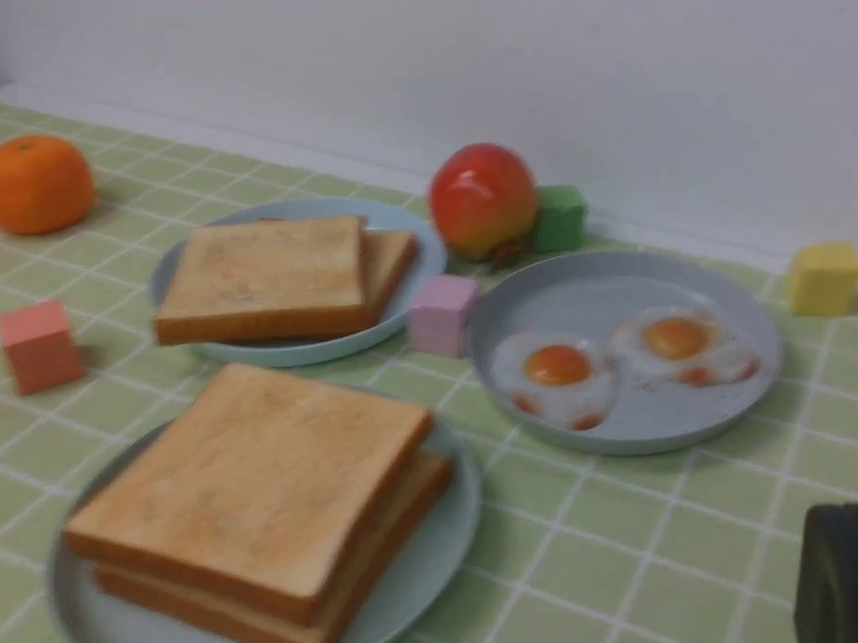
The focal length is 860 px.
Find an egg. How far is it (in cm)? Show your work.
Pixel: (551, 369)
Edges: (491, 369), (617, 390)
Span in the image = sqrt((617 - 491)^2 + (390 - 369)^2) = 128 px
True span ≈ 7.4 cm
Depth = focal length * true span / span in the image = 860 * 7.4 / 128 = 49.7 cm
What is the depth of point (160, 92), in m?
0.799
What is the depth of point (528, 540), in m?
0.415
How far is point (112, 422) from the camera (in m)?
0.478
